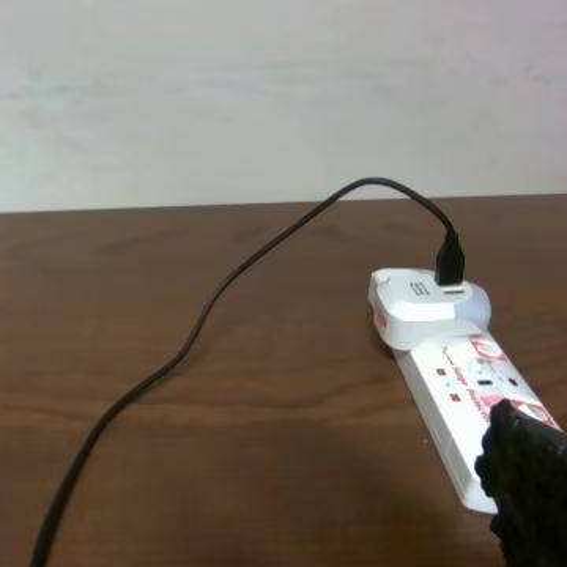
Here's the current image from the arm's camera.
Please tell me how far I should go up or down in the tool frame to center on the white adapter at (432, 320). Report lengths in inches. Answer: down 3.3
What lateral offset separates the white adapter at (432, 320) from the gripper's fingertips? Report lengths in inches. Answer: right 5.5
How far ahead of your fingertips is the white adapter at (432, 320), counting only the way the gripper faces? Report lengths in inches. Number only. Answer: 8.3
